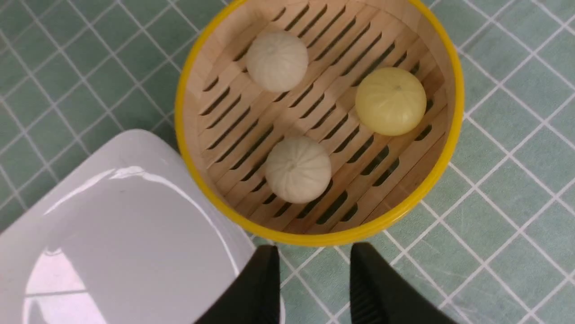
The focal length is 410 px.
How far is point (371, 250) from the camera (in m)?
0.11
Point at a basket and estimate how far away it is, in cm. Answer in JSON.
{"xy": [362, 35], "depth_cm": 36.3}
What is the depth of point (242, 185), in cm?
34.6
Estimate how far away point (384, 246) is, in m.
0.34
